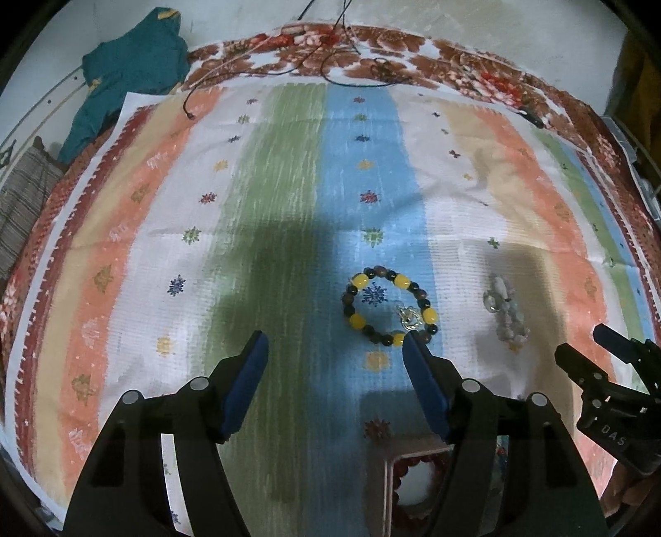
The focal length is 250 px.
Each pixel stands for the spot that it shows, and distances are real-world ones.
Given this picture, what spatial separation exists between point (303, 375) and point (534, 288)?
261 mm

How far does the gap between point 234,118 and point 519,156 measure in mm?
507

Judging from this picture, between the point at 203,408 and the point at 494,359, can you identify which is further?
the point at 494,359

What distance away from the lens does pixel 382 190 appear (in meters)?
0.274

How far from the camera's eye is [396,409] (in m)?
0.177

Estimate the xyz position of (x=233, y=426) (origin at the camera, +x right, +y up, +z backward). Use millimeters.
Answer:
(-33, -50, -66)

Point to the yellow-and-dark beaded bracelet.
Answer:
(388, 306)

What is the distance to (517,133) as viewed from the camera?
0.385 meters

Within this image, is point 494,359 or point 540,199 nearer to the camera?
point 494,359

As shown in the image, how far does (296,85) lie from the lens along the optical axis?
403 millimetres

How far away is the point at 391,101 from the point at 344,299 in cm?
38.6

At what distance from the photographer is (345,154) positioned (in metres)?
0.303

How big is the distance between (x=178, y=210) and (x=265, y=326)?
182mm

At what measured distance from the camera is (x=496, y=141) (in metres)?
0.351

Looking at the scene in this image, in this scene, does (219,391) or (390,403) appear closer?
(219,391)

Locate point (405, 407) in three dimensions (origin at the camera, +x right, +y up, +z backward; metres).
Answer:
(0.057, -0.108, -0.177)

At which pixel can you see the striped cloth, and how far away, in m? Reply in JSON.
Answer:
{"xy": [289, 174], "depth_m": 0.283}

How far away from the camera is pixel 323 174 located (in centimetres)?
28.4

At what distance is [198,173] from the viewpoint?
28.3 cm
